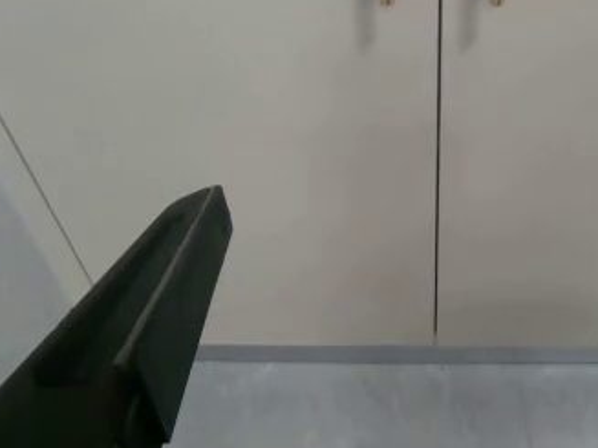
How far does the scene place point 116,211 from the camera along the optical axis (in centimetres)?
61.7

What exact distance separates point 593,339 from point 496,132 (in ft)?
1.092

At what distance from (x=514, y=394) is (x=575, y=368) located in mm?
97

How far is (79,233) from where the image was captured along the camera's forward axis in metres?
0.644

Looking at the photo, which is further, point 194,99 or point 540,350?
point 540,350

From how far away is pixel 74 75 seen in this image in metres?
0.518

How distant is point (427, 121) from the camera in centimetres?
49.7

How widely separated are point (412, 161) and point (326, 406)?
16.00 inches

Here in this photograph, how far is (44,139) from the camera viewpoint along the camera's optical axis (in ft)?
1.863

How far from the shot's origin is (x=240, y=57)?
48.3 centimetres

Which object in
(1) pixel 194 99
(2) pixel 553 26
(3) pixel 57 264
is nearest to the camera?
(2) pixel 553 26

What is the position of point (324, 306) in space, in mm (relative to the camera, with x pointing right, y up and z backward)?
(32, -92, -676)

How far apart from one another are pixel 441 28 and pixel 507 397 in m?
0.523

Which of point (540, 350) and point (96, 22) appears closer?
point (96, 22)

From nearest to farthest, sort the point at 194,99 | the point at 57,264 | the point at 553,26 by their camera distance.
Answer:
the point at 553,26 → the point at 194,99 → the point at 57,264

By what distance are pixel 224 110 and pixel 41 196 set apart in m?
0.218

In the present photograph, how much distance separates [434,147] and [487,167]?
5.5 centimetres

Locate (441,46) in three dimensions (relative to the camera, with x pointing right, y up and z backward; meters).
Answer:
(0.112, 0.140, -0.449)

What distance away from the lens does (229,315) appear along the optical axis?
27.79 inches

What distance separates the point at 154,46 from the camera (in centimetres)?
48.8

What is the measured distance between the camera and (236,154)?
0.549 meters

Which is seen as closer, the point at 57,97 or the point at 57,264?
the point at 57,97

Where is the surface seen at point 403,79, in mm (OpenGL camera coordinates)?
(86, 118, -473)
